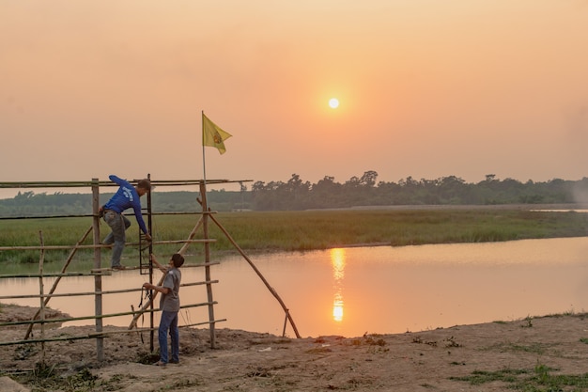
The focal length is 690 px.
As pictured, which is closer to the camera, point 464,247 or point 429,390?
point 429,390

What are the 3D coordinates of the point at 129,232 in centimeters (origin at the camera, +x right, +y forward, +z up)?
(-852, 3541, -189)

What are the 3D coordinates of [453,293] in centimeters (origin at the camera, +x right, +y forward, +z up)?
(430, 1853, -264)

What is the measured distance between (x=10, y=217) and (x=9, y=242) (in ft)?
63.1

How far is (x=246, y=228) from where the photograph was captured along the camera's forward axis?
3725 centimetres

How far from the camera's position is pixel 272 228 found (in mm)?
37750

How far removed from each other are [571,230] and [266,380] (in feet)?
122

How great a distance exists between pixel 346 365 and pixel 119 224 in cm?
360

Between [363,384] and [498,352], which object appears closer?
[363,384]

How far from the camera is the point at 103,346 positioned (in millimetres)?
10320

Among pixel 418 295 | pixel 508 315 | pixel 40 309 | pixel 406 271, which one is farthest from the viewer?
pixel 406 271

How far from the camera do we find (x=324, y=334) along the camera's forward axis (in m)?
13.6

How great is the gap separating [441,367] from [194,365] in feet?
10.8

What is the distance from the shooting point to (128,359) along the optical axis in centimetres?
981

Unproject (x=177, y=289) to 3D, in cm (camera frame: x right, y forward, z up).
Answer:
(-159, 934, -127)

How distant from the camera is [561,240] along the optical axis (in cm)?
3709

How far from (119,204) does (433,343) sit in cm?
499

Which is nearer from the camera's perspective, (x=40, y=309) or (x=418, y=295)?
(x=40, y=309)

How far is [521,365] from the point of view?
8703mm

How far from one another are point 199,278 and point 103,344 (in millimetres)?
11091

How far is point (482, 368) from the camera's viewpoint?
28.1 feet

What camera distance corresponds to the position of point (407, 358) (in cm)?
918

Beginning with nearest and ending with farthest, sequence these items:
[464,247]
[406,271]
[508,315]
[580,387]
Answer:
[580,387], [508,315], [406,271], [464,247]
